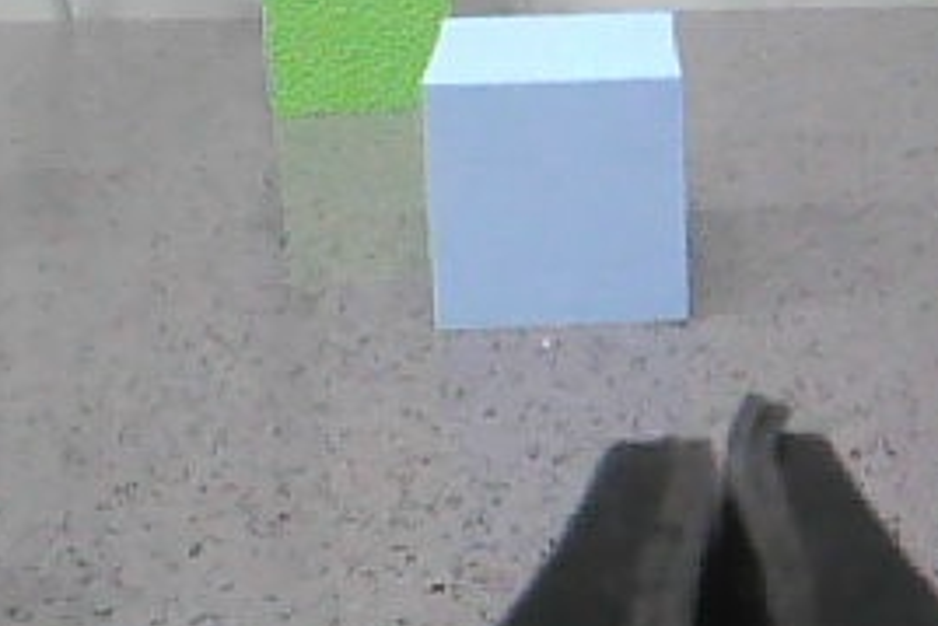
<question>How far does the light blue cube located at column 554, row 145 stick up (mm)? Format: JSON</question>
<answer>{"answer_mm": 62}</answer>
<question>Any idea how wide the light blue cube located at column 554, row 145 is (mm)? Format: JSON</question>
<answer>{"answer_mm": 59}</answer>
